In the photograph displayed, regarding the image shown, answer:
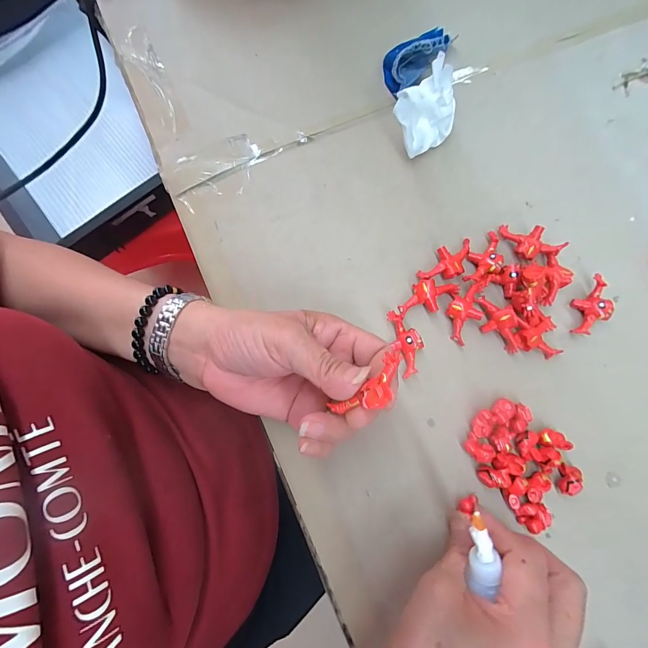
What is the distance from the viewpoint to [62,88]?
60.7 cm

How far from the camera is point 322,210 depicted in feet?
0.93

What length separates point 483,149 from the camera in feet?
0.96

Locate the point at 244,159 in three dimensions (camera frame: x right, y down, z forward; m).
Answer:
(-0.069, -0.142, 0.293)

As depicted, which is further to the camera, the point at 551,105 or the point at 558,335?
the point at 551,105

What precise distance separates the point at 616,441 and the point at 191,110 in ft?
1.44

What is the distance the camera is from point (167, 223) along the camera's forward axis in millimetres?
549

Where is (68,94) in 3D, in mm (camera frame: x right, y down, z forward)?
(-459, -412, 611)

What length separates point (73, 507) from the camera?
6.50 inches

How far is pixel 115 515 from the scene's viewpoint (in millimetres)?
177

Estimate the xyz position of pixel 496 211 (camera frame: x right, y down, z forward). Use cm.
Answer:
(14.3, -9.3, 28.4)

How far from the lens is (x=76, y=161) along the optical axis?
55.3 cm

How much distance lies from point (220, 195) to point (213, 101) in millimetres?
89

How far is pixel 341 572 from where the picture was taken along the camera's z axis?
243 mm

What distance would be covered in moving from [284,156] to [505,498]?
315mm

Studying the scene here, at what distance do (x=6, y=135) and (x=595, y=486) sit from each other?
0.95 m

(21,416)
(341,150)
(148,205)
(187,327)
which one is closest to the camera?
(21,416)

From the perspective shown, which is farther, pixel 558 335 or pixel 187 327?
pixel 558 335

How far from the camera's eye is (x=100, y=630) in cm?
15.3

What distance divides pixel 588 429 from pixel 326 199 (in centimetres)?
26.9

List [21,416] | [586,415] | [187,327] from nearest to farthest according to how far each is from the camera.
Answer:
[21,416]
[187,327]
[586,415]

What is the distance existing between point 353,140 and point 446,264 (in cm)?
13.9
